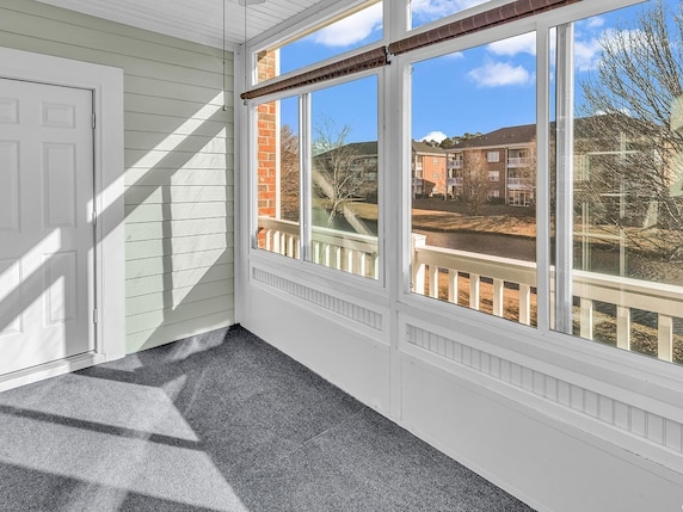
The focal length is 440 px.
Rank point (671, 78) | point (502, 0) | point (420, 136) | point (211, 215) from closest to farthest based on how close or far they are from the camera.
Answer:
point (671, 78)
point (502, 0)
point (420, 136)
point (211, 215)

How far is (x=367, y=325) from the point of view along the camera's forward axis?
274 centimetres

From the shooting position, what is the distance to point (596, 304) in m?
1.75

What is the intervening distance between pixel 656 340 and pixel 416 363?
3.68 feet

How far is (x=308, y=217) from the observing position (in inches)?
130

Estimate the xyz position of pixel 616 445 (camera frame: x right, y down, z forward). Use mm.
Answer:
(1007, 695, 1625)

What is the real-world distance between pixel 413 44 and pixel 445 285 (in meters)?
1.25

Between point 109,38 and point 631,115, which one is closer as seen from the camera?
point 631,115

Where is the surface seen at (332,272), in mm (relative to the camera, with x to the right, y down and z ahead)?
(-62, 114, 3005)

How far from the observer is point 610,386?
5.38ft

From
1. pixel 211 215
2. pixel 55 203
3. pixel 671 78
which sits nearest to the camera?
pixel 671 78

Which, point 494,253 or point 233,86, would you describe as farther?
point 233,86

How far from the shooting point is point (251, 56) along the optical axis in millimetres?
3769

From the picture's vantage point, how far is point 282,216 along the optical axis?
3.61m

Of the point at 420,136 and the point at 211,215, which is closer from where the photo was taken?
the point at 420,136

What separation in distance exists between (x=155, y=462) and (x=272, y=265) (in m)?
1.77

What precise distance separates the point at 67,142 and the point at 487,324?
117 inches

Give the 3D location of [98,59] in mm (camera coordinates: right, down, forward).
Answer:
(-1733, -1404, 3115)

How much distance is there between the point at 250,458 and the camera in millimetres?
2218

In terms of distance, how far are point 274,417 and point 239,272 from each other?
1.74 m

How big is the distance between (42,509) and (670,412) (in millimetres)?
2463

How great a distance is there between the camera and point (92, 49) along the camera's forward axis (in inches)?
121

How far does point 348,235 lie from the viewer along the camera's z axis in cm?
297
